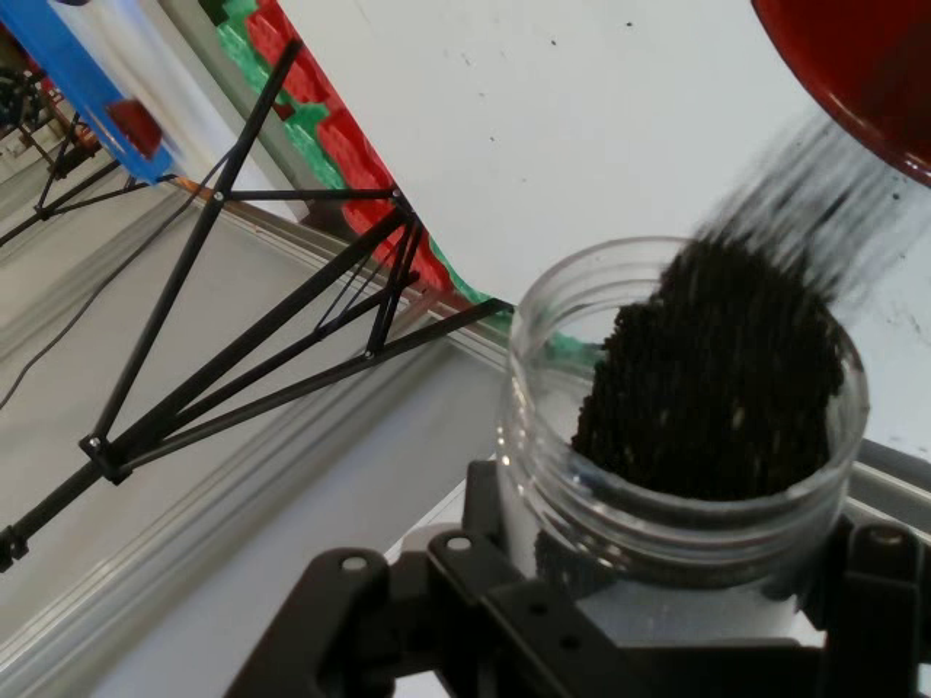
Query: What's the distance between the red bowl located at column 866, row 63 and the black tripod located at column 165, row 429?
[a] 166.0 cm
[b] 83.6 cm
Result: [b] 83.6 cm
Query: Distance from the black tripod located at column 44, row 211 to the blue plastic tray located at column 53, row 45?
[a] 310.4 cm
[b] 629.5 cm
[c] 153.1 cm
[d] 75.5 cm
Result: [c] 153.1 cm
